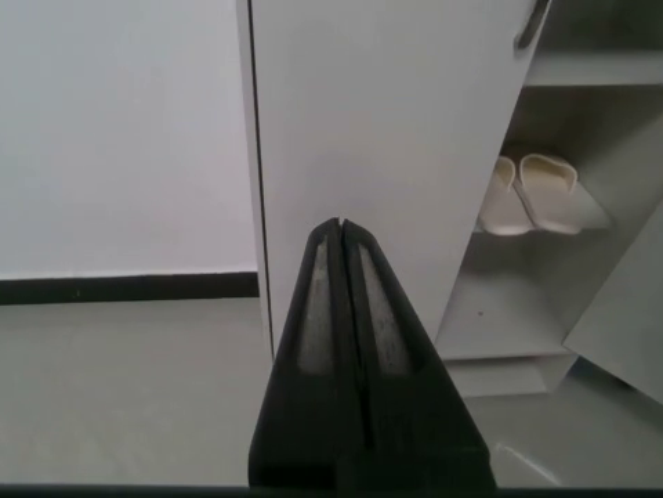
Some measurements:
The z-distance from the camera to the spot at pixel (467, 25) is 0.37 metres.
Straight-line distance, the spot at pixel (467, 25) to the spot at pixel (234, 25): 0.34 metres.
Of the pair the spot at pixel (395, 228) and the spot at pixel (576, 446), the one farther out is the spot at pixel (576, 446).
